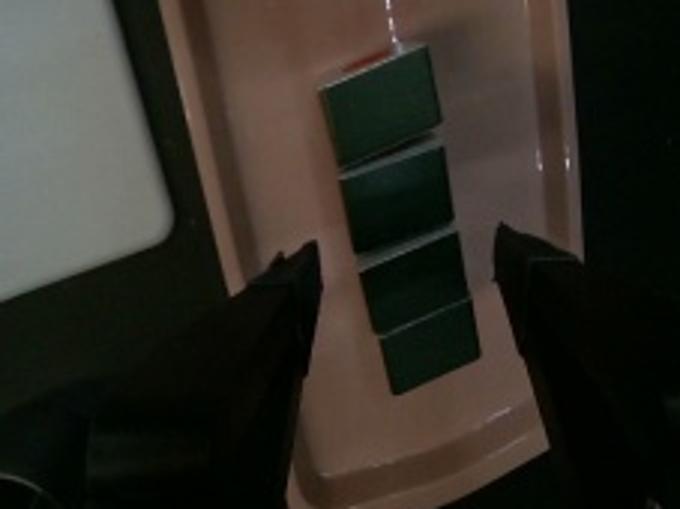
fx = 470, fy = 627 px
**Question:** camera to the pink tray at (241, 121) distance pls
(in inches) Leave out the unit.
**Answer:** 7.1

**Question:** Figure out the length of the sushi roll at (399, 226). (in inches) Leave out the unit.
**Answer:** 1.4

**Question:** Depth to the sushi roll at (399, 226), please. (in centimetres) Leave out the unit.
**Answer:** 15.8

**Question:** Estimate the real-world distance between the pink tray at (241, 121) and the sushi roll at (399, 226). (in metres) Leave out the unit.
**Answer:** 0.071

